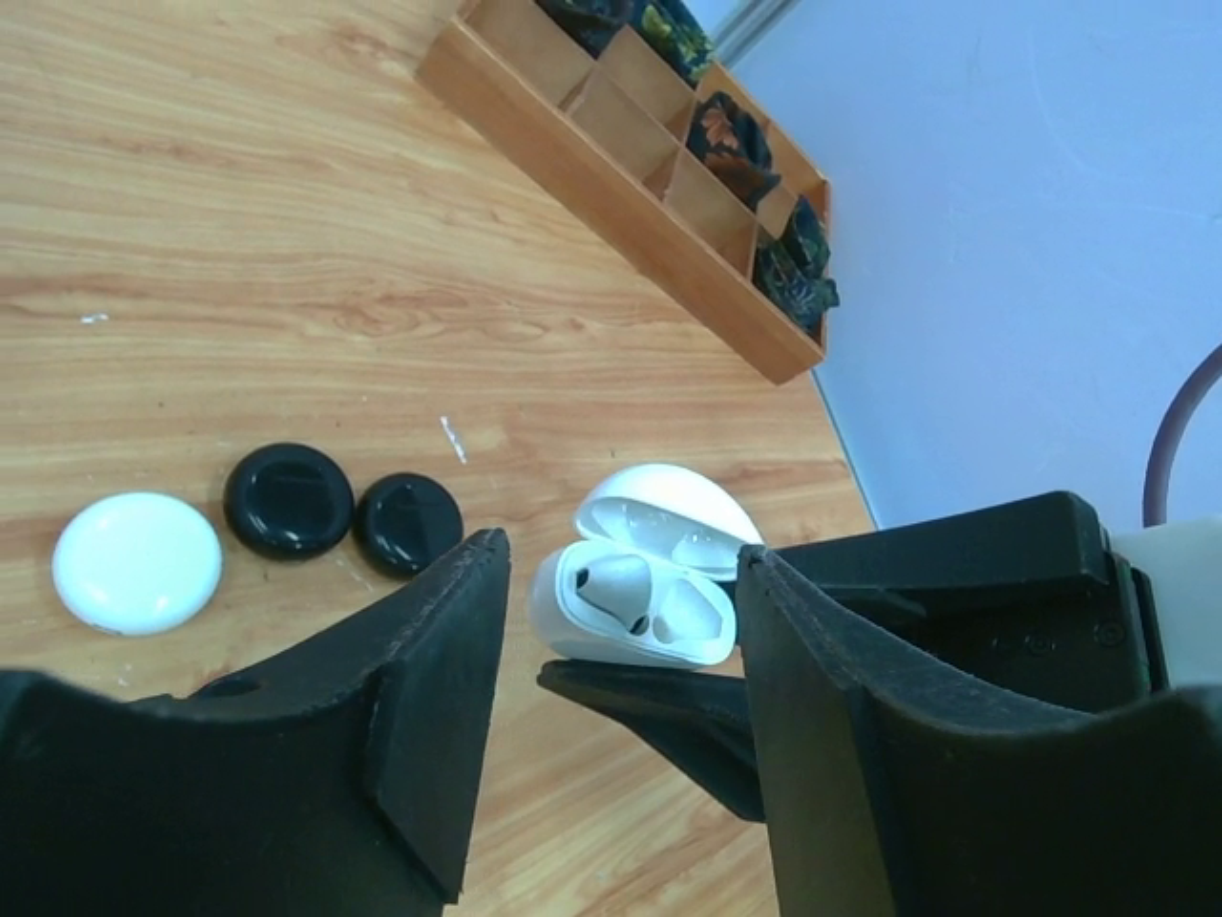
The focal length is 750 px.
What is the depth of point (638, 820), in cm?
36.0
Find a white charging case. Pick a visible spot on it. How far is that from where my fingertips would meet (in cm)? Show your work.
Where the fingertips would meet: at (619, 558), depth ≈ 14.9 cm
White charging case: at (659, 514), depth ≈ 15.7 cm
Forward = object depth - fingertip depth = 15.7 - 14.9 = 0.8 cm
Right of the fingertips ≈ 0.8 cm
Down from the fingertips ≈ -0.8 cm
Distance = √(forward² + right² + down²) = √(0.8² + 0.8² + (-0.8)²) = 1.4 cm
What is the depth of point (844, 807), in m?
0.076
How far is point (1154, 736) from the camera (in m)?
0.037
